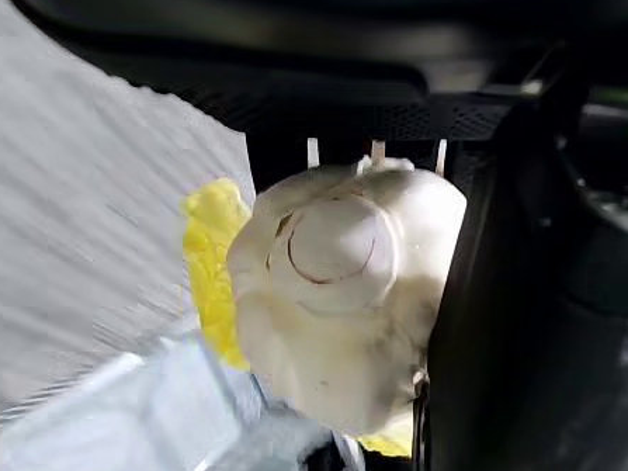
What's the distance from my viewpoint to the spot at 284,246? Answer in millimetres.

It's roughly 92 mm from the lens.

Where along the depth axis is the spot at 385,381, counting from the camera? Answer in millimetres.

Roughly 82 mm from the viewpoint.

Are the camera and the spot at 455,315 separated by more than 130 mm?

Nope

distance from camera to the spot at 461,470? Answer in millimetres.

Roughly 69 mm.

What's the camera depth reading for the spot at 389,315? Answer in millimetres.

Looks like 82 mm.

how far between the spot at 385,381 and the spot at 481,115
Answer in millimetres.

My estimate is 52 mm.

